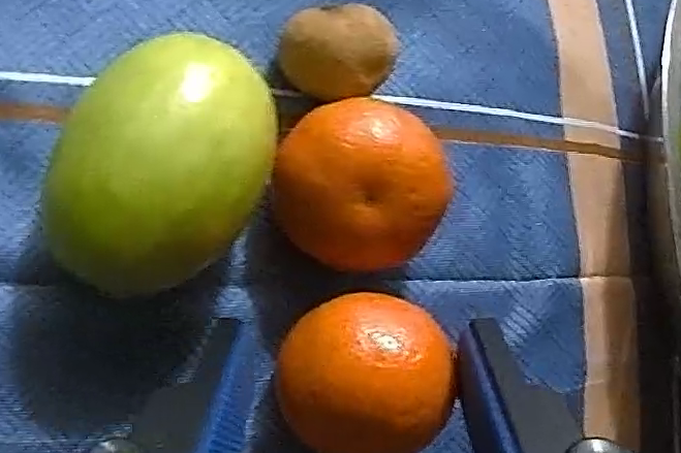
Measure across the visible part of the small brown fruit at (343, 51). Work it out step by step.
Physical span ≈ 2.9 cm
Endpoints: (273, 63), (398, 42)
Apparent span = sqrt((398 - 273)^2 + (63 - 42)^2) = 127 px
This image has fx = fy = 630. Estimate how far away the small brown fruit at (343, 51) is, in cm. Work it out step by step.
Depth = focal length * physical span / apparent span = 630 * 2.9 / 127 = 14.4 cm
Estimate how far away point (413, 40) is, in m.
0.167
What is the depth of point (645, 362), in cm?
17.8
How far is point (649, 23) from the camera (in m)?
0.213
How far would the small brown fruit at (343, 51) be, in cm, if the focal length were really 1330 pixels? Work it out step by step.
Depth = focal length * physical span / apparent span = 1330 * 2.9 / 127 = 30.4 cm
